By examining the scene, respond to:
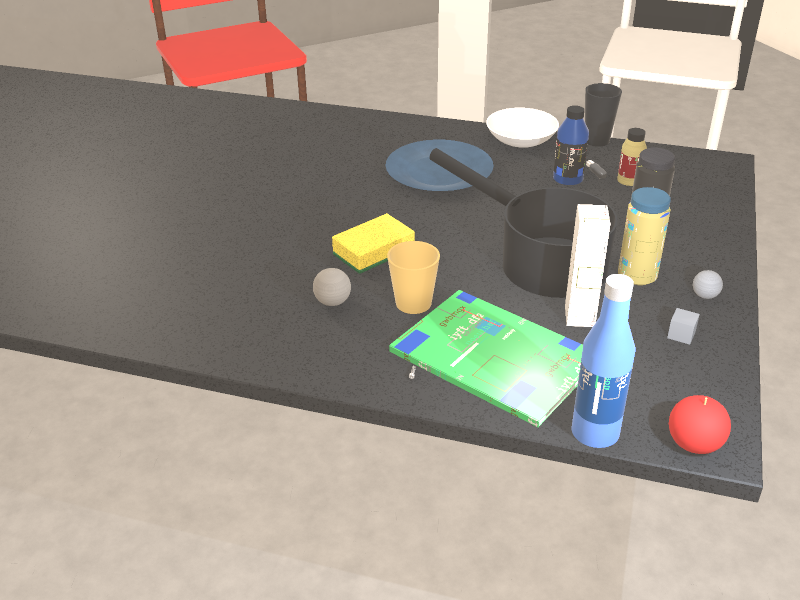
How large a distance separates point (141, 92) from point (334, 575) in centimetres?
113.3

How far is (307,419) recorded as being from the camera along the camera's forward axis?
92.79 inches

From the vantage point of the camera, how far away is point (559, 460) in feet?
3.753

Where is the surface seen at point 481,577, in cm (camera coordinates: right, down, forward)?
(17.5, 59.7, 196.2)

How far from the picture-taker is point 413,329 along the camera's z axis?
130.0 cm

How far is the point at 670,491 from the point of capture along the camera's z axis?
214.9cm

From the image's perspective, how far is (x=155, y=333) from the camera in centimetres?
131.8

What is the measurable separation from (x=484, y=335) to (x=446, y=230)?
299 millimetres

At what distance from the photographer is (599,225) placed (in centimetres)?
121.5

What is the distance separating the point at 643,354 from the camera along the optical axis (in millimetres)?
1268

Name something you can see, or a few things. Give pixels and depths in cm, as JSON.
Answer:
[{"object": "cube", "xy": [683, 326], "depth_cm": 127.3}, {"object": "bottle", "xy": [631, 155], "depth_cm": 161.1}]

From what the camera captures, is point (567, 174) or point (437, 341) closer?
point (437, 341)

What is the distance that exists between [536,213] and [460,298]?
0.727ft

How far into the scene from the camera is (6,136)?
1.832 meters

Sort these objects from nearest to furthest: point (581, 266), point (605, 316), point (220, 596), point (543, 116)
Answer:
point (605, 316), point (581, 266), point (543, 116), point (220, 596)

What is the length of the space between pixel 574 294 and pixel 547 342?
0.260 feet

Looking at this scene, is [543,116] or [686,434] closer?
[686,434]

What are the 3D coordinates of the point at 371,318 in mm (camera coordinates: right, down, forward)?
(-42, 27, 1340)
